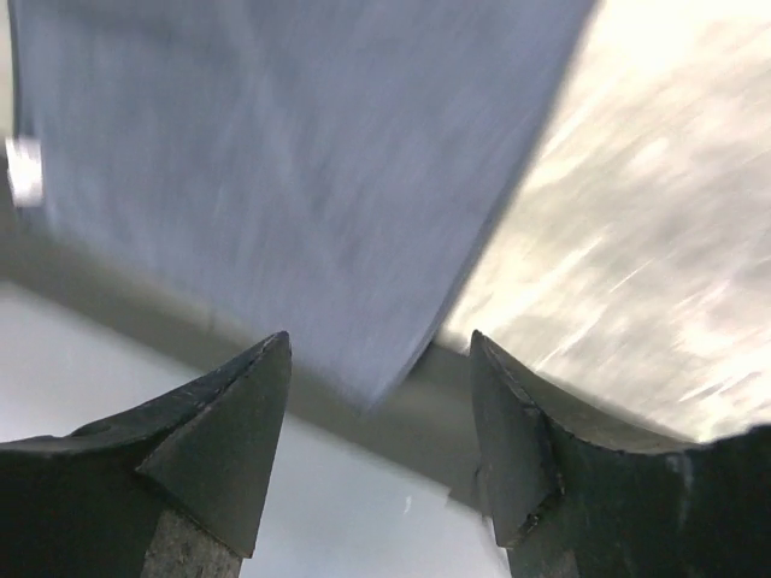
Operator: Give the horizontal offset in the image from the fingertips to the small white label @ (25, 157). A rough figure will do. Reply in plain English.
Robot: The sideways correction needed to align the end effector with the small white label @ (25, 157) is 24cm to the left.
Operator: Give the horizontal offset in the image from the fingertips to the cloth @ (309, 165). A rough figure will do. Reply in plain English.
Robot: The sideways correction needed to align the end effector with the cloth @ (309, 165) is 4cm to the left.
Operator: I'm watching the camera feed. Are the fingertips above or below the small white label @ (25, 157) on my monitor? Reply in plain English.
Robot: In the photo, the fingertips are below the small white label @ (25, 157).
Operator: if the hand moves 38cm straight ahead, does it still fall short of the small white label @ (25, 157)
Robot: no
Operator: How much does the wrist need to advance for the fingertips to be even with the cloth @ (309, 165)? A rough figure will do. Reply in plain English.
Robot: In the pointing direction, the distance still to close between the jaws and the cloth @ (309, 165) is 13cm.
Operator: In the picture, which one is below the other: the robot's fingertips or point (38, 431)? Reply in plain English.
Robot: Point (38, 431) appears below the robot's fingertips in the picture.
